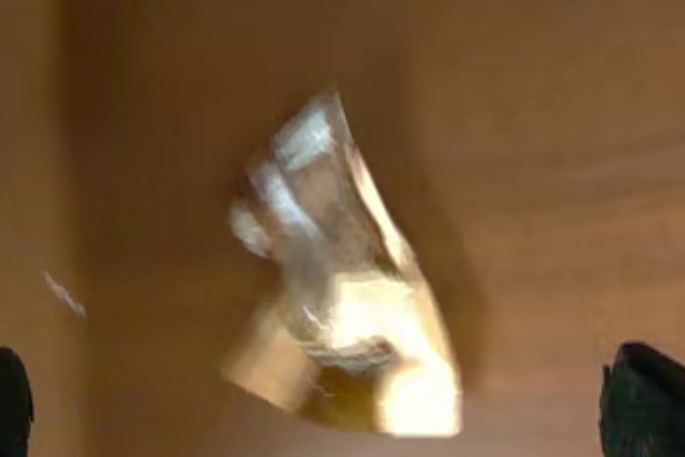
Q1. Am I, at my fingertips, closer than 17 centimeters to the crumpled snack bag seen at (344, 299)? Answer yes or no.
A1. No.

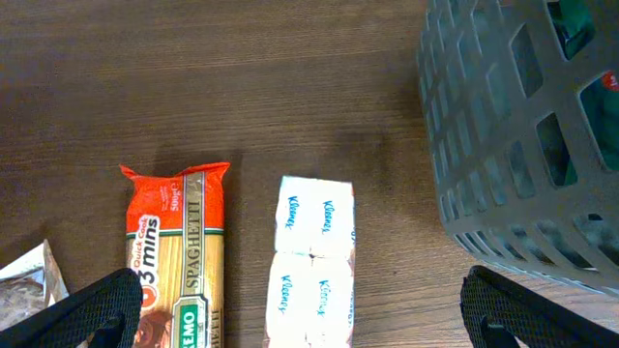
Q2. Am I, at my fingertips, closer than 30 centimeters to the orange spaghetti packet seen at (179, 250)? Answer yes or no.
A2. Yes.

